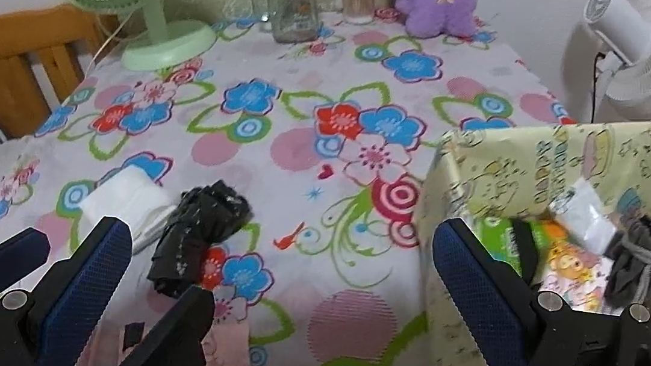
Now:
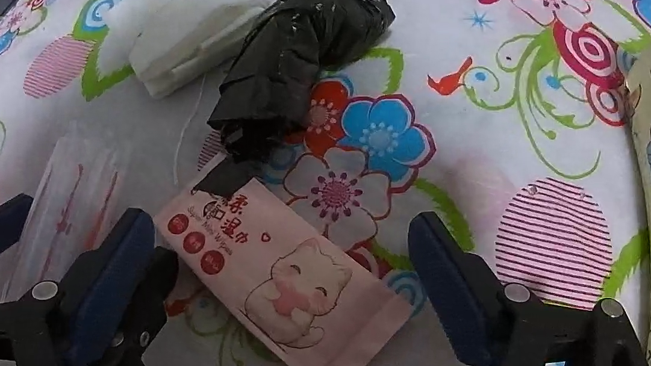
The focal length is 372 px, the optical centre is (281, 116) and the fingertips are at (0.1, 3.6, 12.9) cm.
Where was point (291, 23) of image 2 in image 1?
[184, 228]
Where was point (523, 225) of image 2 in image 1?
[327, 318]
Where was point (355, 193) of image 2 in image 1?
[228, 308]
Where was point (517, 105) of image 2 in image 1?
[330, 249]
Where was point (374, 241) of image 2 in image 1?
[239, 331]
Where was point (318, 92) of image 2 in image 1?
[209, 254]
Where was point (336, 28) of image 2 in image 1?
[212, 224]
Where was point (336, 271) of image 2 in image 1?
[221, 346]
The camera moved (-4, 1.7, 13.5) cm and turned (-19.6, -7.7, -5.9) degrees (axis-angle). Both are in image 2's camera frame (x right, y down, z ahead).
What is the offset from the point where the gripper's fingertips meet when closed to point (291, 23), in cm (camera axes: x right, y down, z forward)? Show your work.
Match in image 1: (184, 228)
Lens distortion: too large to triangulate
Estimated depth ~ 14.1 cm
Right of the camera = (x - centre x) * depth / focal length = (291 - 281) * 14.1 / 372 = 0.4 cm
Down from the camera = (y - centre y) * depth / focal length = (23 - 116) * 14.1 / 372 = -3.5 cm
Offset = (right, down, depth) - fingertips = (0.4, -3.5, 14.1) - (0.1, 3.6, 12.9) = (0.3, -7.1, 1.2) cm
Between the fingers? no
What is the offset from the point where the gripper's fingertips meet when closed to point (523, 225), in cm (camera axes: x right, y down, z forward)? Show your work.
Match in image 1: (327, 318)
Lens distortion: too large to triangulate
Estimated depth ~ 11.6 cm
Right of the camera ~ 9.3 cm
Down from the camera ~ 4.2 cm
Offset = (right, down, depth) - fingertips = (9.3, 4.2, 11.6) - (0.1, 3.6, 12.9) = (9.2, 0.6, -1.3) cm
Between the fingers? no
